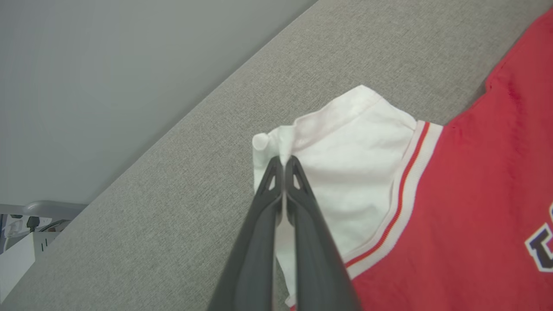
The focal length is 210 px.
The spot at pixel column 511, row 147 lies at roughly 0.145 m from the camera.
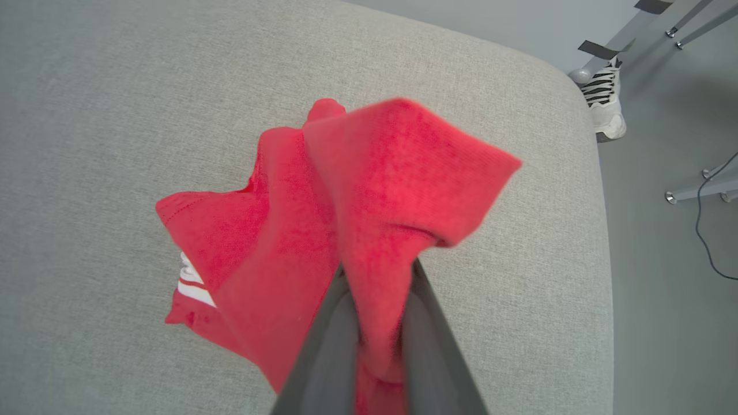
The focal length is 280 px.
The spot at pixel column 665, row 37 lies at roughly 1.085 m from the camera.
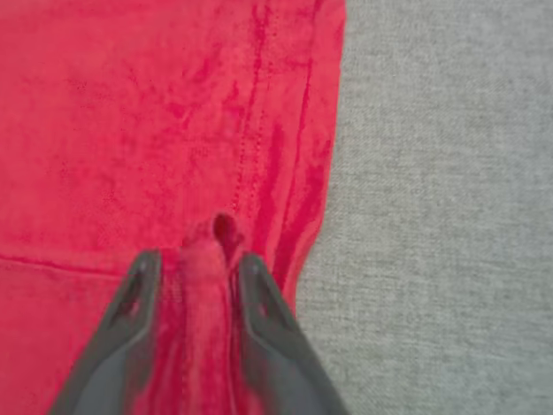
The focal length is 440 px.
The garment near column 58, row 83 lies at roughly 0.149 m from the camera.
